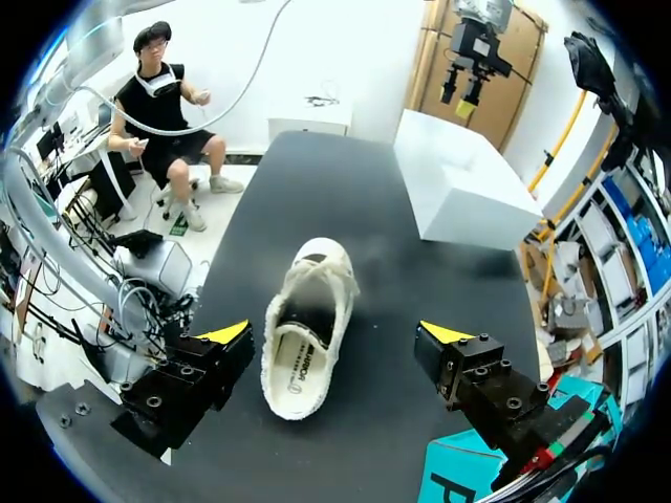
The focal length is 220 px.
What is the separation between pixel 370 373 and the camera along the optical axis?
0.275 metres

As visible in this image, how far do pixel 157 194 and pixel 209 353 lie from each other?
6.816ft

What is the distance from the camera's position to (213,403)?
6.2cm

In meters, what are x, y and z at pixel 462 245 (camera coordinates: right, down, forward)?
(0.278, -0.007, 0.434)

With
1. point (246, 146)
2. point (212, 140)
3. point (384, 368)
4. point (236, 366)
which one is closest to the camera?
point (236, 366)

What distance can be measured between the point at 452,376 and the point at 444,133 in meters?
0.720

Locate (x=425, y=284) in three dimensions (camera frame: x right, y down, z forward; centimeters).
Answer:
(15.7, 6.3, 36.9)

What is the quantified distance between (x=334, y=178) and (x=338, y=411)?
18.47 inches

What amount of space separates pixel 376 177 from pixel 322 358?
43.7 centimetres

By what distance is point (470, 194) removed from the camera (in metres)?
0.321

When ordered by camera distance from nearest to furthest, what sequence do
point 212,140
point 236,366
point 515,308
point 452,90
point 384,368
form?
1. point 236,366
2. point 384,368
3. point 452,90
4. point 515,308
5. point 212,140

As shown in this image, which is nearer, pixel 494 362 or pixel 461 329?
pixel 494 362

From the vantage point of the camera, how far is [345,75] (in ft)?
3.503

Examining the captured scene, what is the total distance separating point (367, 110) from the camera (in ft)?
4.120

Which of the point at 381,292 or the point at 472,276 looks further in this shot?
the point at 472,276

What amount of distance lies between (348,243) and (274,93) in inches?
54.30

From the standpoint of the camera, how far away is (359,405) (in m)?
0.246

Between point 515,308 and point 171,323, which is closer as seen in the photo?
point 515,308

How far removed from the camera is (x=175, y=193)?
1.002 metres

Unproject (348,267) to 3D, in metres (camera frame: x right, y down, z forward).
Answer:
(0.016, 0.025, 0.300)

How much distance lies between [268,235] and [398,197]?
0.999 feet

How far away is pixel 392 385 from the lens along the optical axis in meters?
0.266

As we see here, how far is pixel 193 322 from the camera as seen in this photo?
278 millimetres
